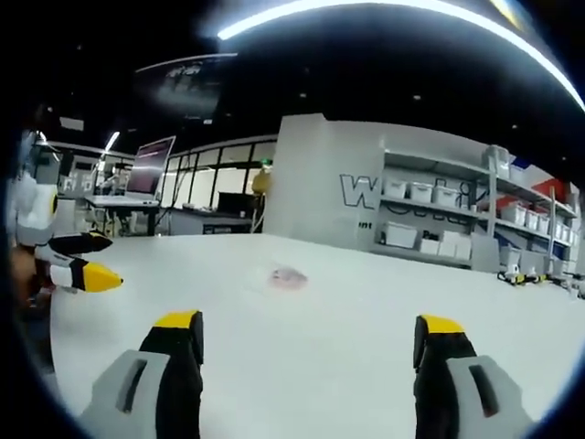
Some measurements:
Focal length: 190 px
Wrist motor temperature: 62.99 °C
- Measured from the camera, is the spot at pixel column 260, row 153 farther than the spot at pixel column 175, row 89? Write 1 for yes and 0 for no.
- 1
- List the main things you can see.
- White table, gripper fingers, small pinkish item, laptop, shelves, storage bins
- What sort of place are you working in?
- It looks like an indoor lab or office workspace with desks and storage shelves.
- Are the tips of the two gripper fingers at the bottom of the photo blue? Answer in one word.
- Yellow.
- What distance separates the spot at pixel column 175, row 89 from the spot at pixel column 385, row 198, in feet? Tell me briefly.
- Estimated: 7.1 ft.
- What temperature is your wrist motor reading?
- My wrist motor is reading 62.99 °C.
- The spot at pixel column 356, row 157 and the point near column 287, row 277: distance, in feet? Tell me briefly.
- Approximately 8.9 ft.
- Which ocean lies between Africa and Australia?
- The Indian Ocean lies between Africa and Australia.
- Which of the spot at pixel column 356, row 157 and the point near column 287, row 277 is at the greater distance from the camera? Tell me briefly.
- The spot at pixel column 356, row 157, I'd say.
